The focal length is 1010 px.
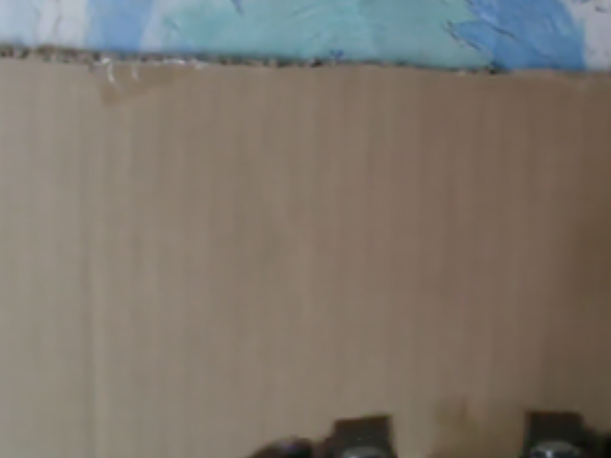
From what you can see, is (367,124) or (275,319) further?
(275,319)

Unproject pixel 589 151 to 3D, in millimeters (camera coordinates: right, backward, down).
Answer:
(88, -307, -24)

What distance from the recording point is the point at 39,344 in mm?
363

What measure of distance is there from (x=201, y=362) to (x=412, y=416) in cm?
7.2

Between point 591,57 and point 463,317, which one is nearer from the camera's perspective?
point 591,57

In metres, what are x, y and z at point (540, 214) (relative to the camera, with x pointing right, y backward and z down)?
(0.074, -0.314, -0.004)

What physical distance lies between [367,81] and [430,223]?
0.162 ft

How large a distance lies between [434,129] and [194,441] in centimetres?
13.4

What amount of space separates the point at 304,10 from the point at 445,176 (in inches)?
2.73

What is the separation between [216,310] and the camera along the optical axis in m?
0.347

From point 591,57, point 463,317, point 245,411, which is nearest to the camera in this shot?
point 591,57

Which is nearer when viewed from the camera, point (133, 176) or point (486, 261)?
point (486, 261)

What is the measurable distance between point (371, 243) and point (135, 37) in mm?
101

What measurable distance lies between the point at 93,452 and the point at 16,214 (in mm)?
84

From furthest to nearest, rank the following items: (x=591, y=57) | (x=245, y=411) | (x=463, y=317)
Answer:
(x=245, y=411) > (x=463, y=317) > (x=591, y=57)

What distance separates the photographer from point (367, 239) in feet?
1.081

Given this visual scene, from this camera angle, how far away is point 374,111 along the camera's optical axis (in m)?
0.320

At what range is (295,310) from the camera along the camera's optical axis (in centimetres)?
34.0

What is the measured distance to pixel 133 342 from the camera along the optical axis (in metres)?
0.356

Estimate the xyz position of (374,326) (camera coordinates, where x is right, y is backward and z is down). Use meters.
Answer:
(0.022, -0.335, 0.032)

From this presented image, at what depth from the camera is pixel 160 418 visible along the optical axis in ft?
1.180

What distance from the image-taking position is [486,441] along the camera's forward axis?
335 millimetres

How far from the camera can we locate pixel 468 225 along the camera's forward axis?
32.1 centimetres
